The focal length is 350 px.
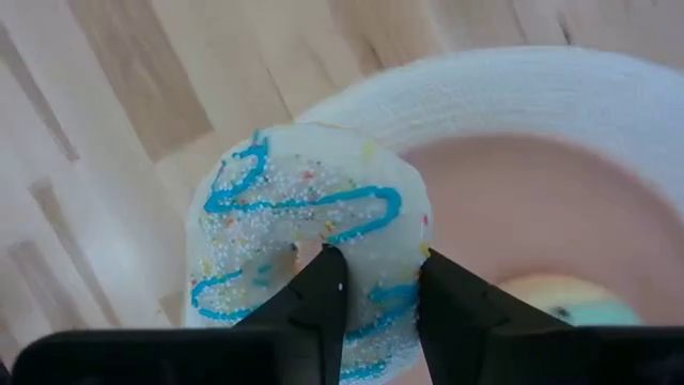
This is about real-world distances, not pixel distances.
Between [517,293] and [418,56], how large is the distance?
5.25 inches

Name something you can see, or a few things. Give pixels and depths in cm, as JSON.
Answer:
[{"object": "cream donut", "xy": [305, 214], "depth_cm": 8.9}]

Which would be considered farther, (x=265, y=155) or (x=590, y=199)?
(x=590, y=199)

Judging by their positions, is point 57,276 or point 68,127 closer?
point 68,127

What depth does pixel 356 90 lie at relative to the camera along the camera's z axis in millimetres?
182

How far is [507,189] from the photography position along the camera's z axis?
6.86 inches

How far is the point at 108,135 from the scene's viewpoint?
209 mm

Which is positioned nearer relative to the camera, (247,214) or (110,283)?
(247,214)

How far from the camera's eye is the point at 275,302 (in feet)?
0.220

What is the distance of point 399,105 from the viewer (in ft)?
0.591

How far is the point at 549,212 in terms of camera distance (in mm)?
174

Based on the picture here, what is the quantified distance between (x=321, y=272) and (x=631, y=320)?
16.2 centimetres

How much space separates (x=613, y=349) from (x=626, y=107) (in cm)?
18.0

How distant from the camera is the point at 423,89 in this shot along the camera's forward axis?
0.177 metres

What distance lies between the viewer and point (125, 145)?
209 millimetres

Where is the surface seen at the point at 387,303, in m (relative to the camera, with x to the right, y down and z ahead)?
(0.012, 0.029, 0.090)

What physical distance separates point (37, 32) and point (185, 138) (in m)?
0.110

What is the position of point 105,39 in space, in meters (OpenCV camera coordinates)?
(-0.138, -0.090, 0.200)
